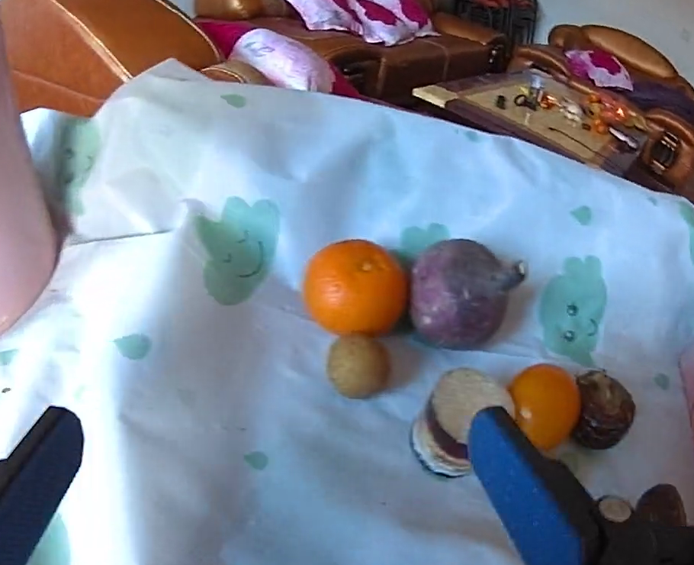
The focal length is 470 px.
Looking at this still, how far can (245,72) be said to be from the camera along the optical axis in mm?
1011

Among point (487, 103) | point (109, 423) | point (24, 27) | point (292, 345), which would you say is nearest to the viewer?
point (109, 423)

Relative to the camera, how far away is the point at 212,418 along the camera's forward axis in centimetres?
16.2

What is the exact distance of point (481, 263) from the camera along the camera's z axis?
7.86 inches

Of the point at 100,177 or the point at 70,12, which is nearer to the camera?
the point at 100,177

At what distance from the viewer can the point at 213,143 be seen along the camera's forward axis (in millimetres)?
225

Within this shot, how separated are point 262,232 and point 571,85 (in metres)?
3.321

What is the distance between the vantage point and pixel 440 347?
0.222 m

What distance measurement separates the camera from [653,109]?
2.664 m

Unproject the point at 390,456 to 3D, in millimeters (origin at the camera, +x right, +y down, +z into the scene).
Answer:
(19, 68, 174)

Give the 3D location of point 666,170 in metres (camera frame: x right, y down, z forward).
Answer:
(2.291, -0.757, 2.664)

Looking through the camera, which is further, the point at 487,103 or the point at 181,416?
the point at 487,103

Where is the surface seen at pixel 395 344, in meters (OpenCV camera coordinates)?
(0.023, 0.029, 0.218)

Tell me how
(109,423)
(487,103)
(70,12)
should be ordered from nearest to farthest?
(109,423)
(70,12)
(487,103)

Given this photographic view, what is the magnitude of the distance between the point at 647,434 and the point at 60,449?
0.253 m

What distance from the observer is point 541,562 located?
0.070m

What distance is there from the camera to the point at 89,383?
0.150 m

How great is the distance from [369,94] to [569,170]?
2023 millimetres

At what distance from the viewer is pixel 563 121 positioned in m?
1.656

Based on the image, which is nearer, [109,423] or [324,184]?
[109,423]

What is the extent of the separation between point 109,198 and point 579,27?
4198mm

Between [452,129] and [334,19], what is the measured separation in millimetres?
2134

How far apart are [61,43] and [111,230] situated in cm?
100.1
